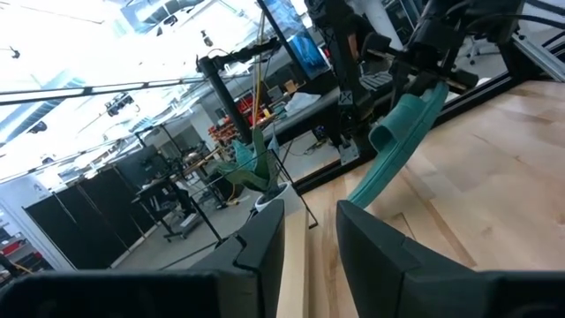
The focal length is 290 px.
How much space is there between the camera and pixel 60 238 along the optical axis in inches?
149.70

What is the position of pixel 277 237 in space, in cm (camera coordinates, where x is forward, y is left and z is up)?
(7.7, 0.2, -2.0)

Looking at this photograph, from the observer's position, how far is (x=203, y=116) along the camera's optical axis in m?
4.889

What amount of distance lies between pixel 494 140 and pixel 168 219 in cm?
433.2

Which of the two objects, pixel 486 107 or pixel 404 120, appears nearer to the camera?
pixel 404 120

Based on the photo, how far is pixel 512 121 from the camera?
498mm

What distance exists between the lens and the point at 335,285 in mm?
395

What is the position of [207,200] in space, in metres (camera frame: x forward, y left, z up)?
(4.050, 1.104, -0.558)

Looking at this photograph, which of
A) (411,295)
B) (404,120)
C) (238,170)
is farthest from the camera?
(238,170)

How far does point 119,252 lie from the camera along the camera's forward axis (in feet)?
13.722

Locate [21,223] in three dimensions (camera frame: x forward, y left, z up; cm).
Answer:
(363.4, 338.2, -80.1)

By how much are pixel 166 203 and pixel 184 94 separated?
1951 millimetres

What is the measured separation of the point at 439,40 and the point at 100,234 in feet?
15.865

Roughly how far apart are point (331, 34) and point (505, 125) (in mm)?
358

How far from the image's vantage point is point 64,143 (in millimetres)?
4279

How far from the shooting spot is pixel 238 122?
1015 millimetres

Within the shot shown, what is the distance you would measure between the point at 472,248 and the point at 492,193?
0.331 feet

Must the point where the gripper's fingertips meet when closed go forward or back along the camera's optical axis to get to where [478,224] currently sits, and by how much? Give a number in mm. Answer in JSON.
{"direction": "forward", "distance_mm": 236}

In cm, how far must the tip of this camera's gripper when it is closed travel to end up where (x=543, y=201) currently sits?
35.8

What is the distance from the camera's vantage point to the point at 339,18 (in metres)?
0.543

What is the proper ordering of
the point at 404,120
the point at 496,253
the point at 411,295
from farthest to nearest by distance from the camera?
the point at 404,120
the point at 496,253
the point at 411,295

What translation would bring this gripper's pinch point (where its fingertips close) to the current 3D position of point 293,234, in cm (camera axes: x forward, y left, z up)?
(38.3, -0.5, -10.7)

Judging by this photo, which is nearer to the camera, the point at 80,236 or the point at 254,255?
the point at 254,255

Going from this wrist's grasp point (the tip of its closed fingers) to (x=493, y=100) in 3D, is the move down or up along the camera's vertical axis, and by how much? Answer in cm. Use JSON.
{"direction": "up", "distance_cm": 15.0}

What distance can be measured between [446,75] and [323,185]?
375 millimetres

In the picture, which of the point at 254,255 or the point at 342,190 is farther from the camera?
the point at 342,190

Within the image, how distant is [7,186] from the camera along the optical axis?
3737mm
